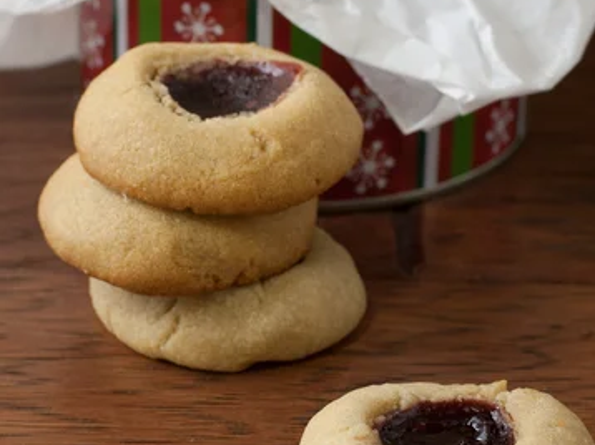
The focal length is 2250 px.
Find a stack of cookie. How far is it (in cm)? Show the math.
Pixel: (208, 206)
Endpoints: (165, 44), (255, 362)
Size in the image = sqrt((255 - 165)**2 + (362 - 44)**2) = 330 px
Real size ~ 6.7 cm
Depth = focal length * real size / size in the image = 2250 * 6.7 / 330 = 45.7 cm
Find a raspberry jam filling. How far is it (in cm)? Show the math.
Pixel: (447, 434)
Endpoints: (379, 435), (512, 432)
Size in the image = sqrt((512 - 379)**2 + (435 - 432)**2) = 133 px
Real size ~ 2.5 cm
Depth = focal length * real size / size in the image = 2250 * 2.5 / 133 = 42.3 cm
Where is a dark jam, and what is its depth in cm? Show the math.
Pixel: (228, 87)
Endpoints: (168, 92), (293, 80)
Size in the image = sqrt((293 - 168)**2 + (92 - 80)**2) = 126 px
Real size ~ 2.6 cm
Depth = focal length * real size / size in the image = 2250 * 2.6 / 126 = 46.4 cm
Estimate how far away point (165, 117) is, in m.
0.447
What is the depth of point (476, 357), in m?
0.466
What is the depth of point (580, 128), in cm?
56.9
